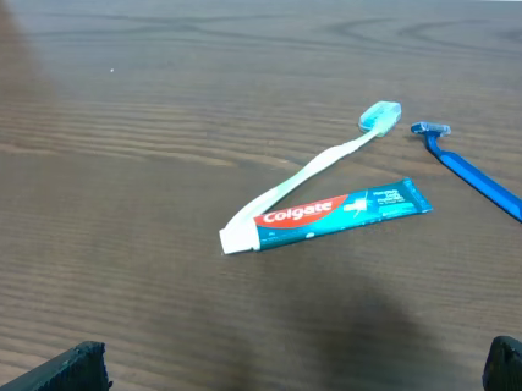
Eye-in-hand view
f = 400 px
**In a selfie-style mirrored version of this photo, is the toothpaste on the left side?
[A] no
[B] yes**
B

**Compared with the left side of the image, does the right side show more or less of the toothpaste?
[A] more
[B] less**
A

